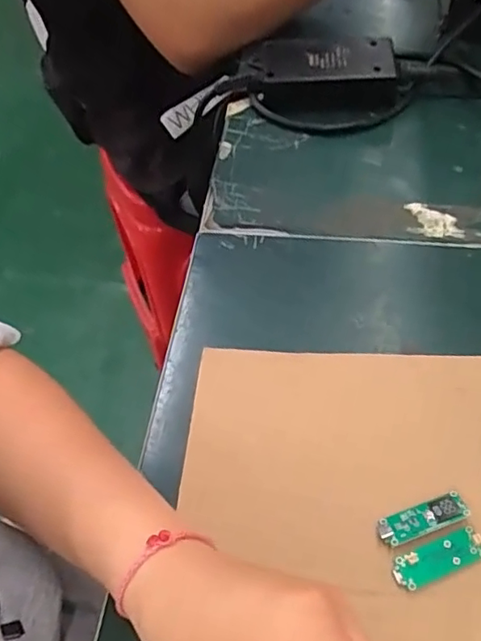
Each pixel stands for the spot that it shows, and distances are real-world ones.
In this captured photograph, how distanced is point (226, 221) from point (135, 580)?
288 millimetres

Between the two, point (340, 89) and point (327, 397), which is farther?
point (340, 89)

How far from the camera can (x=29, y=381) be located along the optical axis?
1.088ft

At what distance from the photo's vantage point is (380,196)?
43.8 cm

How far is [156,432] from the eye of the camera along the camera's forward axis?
13.19 inches

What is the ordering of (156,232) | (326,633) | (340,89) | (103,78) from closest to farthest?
1. (326,633)
2. (340,89)
3. (103,78)
4. (156,232)

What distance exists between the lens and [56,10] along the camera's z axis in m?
0.69

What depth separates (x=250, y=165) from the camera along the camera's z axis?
0.48m

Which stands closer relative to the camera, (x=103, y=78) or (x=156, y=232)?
(x=103, y=78)

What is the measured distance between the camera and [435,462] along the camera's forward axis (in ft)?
0.98

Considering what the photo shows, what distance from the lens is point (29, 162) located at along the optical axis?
1752mm

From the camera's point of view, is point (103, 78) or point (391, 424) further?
point (103, 78)

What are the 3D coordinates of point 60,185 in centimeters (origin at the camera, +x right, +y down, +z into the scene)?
(-47.3, -34.8, 169.2)

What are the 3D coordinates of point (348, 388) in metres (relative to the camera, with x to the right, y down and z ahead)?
(0.070, 0.045, 0.337)

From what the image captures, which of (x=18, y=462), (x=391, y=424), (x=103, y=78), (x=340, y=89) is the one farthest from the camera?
(x=103, y=78)

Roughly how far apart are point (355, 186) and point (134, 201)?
20.06 inches

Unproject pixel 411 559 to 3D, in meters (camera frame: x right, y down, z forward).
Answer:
(0.090, 0.126, 0.258)

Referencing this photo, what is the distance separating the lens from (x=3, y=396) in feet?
1.02

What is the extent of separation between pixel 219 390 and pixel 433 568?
0.17m

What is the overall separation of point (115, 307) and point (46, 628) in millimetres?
1095

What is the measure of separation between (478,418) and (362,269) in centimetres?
14.4

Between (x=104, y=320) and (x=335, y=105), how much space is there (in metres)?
0.98

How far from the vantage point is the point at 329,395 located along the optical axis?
33.6 centimetres
